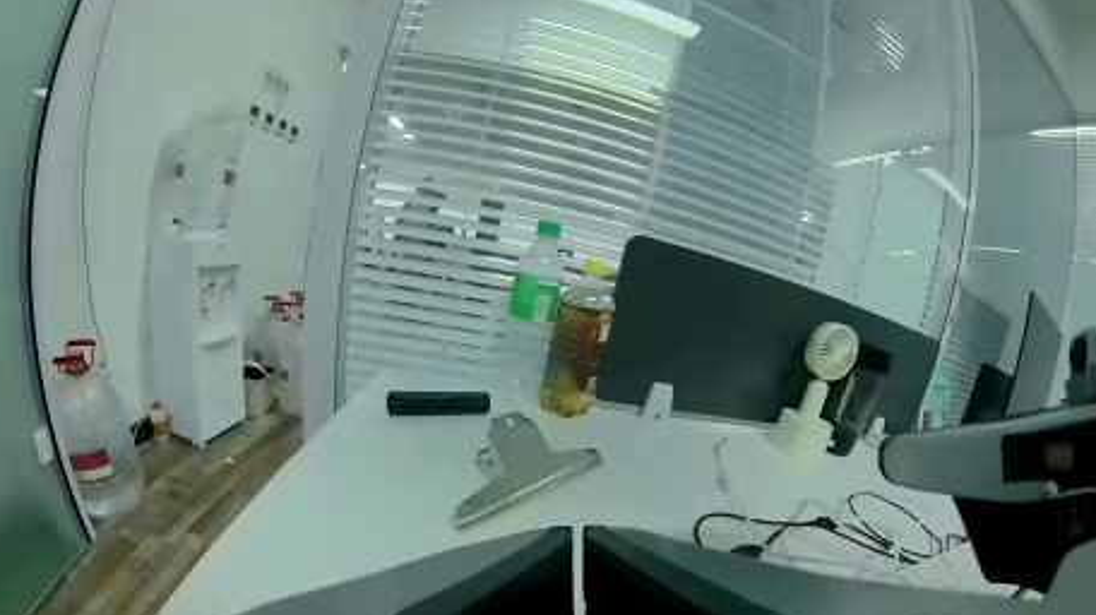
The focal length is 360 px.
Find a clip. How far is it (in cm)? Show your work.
Position in the image: (522, 469)
Opposite edges: (495, 420), (529, 496)
Span in pixels = √((529 - 495)² + (496 - 420)²) = 83 px
Actual span ≈ 7.3 cm
Distance from the camera = focal length × actual span / span in pixels = 360 × 7.3 / 83 = 31.7 cm
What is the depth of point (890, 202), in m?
0.601
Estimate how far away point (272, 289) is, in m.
1.725
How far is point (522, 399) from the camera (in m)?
0.494
